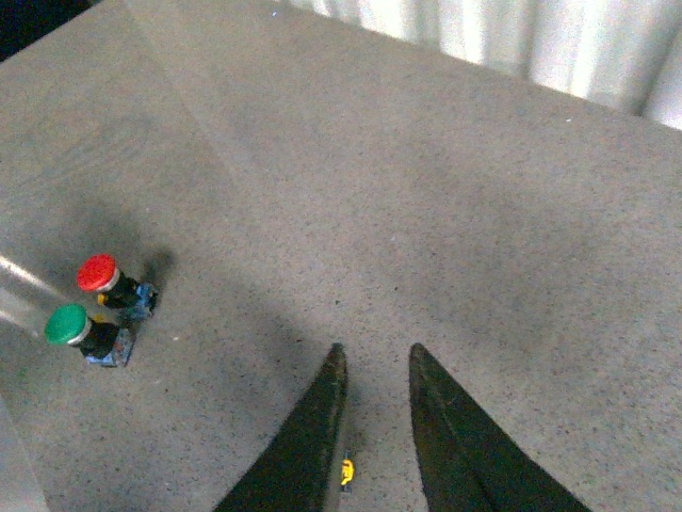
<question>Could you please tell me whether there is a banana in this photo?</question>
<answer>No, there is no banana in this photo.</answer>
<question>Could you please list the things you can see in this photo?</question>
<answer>There are two small dark objects with red and green tops, a small yellow and black item, dark gripper fingers, a speckled grey surface and a white pleated backdrop.</answer>
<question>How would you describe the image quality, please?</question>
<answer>Slightly soft and low resolution</answer>
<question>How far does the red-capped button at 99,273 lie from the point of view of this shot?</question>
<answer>378 millimeters.</answer>
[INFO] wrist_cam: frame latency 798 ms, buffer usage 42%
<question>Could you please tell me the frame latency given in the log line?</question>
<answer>The frame latency is 798 ms.</answer>
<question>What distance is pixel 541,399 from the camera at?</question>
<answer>315 millimeters.</answer>
